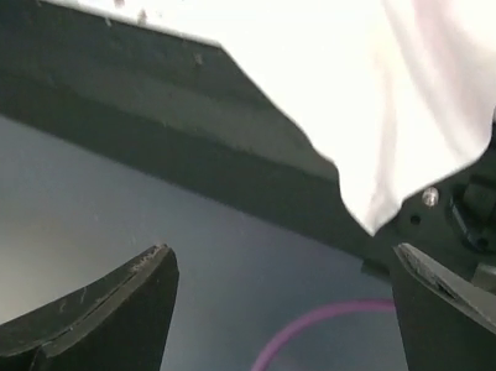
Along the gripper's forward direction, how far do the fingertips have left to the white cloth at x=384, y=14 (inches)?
6.2
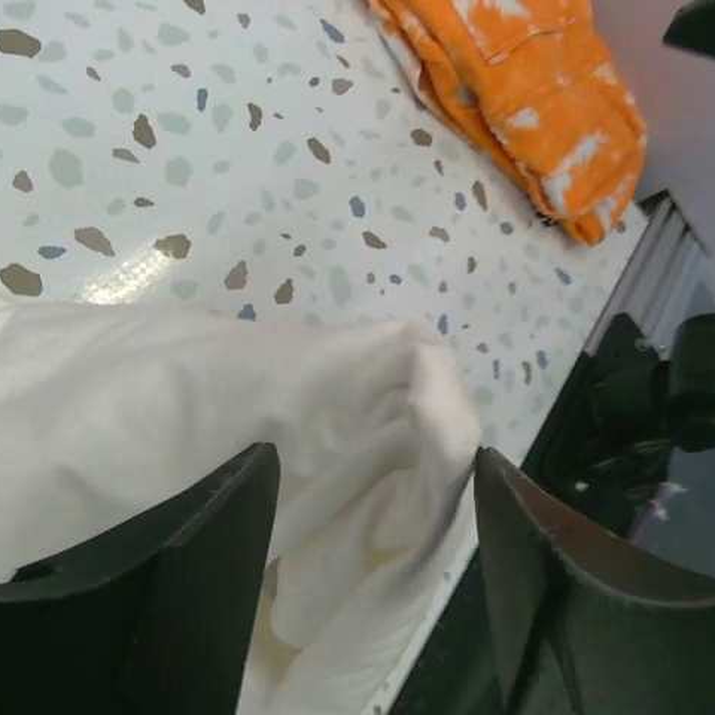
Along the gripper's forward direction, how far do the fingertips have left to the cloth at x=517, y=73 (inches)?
15.3
